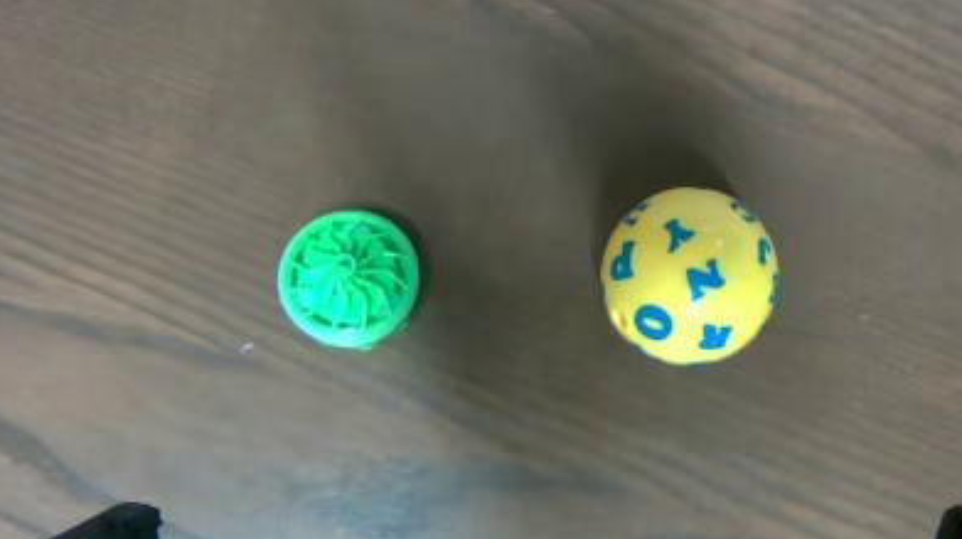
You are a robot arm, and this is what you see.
<question>Between the yellow ball and the green ridged toy, which would min() with key set to pixel x return, the yellow ball or the green ridged toy? Answer in JSON.</question>
<answer>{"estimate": "the green ridged toy"}</answer>
<question>Excluding the object nearer the right edge of the view, which one remains, the yellow ball or the green ridged toy? Answer in JSON.</question>
<answer>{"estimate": "the green ridged toy"}</answer>
